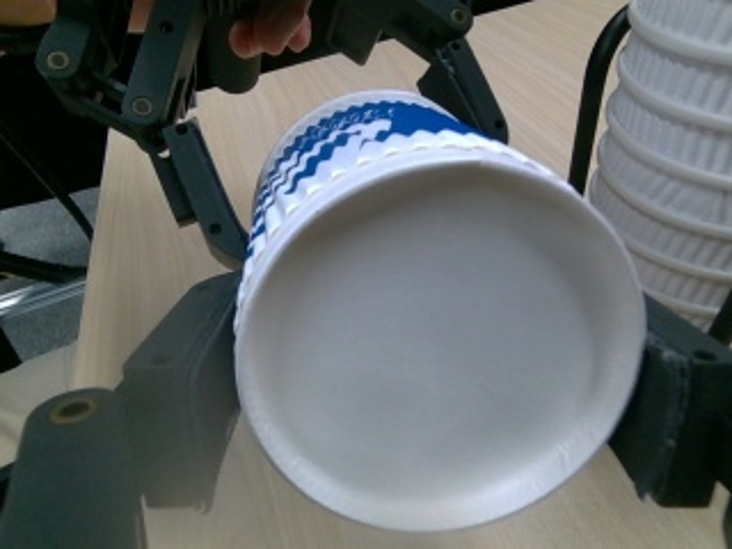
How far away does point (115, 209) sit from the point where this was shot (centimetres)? 35.2 centimetres.
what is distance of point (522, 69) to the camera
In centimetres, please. Roughly 41.9 centimetres from the viewpoint.
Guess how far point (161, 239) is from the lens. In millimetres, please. The camera is 317 millimetres from point (161, 239).
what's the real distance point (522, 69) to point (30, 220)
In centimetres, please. Somewhere around 164.3 centimetres.
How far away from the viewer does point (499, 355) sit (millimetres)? Point (499, 355) sits about 75 millimetres away.
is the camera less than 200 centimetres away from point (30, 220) yes
